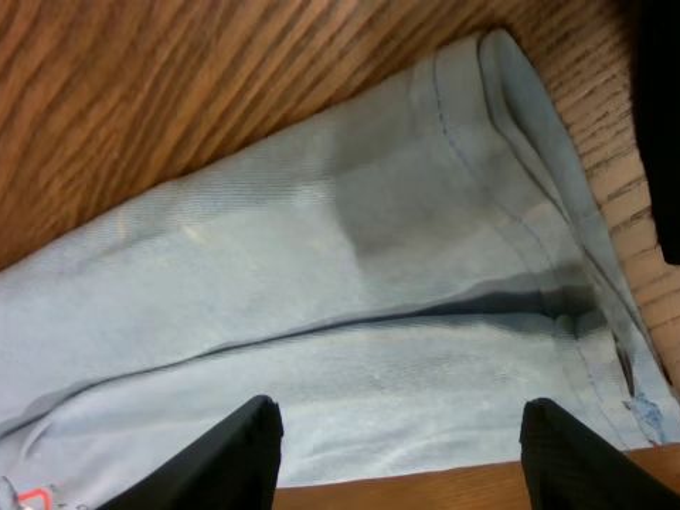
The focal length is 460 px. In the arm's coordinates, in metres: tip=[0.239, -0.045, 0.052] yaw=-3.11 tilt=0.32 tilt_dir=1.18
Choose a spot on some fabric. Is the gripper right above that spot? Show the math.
Fabric: pixel (367, 275)
Spot straight below the gripper: (427, 244)
Error right in the image ≈ -0.019 m
Error up in the image ≈ -0.015 m
Image right, in the arm's axes = (cos(yaw), sin(yaw)) = (cos(-3.11), sin(-3.11)) = (-1.000, -0.032)
Image up, in the arm's axes = (-sin(yaw), cos(yaw)) = (0.032, -1.000)
Move = error right × image right + error up × image up = -0.019 × (-1.000, -0.032) + (-0.015) × (0.032, -1.000) = (0.019, 0.016) m
New position = tip + move = (0.239, -0.045) + (0.019, 0.016) = (0.258, -0.029) m
Length of the move = √(0.019² + 0.016²) = 0.025 m
Lined up (within 0.02 m)? 0.025 ≥ 0.02, so no
